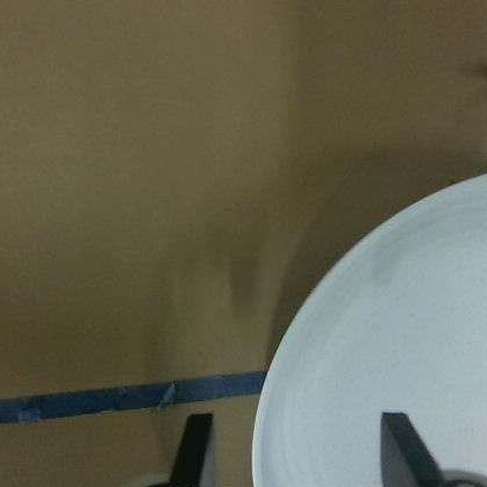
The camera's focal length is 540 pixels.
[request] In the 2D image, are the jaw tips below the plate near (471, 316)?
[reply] yes
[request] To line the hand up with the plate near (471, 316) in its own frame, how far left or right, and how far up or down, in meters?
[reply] right: 0.084 meters, up: 0.021 meters
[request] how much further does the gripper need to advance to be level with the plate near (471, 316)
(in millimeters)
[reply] 79 millimeters
